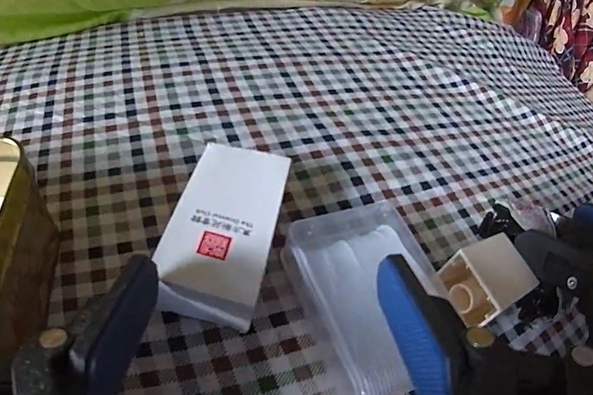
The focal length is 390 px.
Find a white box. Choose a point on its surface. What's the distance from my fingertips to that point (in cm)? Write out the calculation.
Where the fingertips would meet: pixel (264, 261), depth ~ 13.1 cm
White box: pixel (212, 252), depth ~ 13.2 cm
Forward = object depth - fingertip depth = 13.2 - 13.1 = 0.1 cm
Right of the fingertips ~ -1.9 cm
Down from the fingertips ~ -0.3 cm
Straight-line distance = sqrt(forward**2 + right**2 + down**2) = sqrt(0.1**2 + (-1.9)**2 + (-0.3)**2) = 1.9 cm
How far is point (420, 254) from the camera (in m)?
0.149
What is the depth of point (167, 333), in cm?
13.5
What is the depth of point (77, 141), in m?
0.204
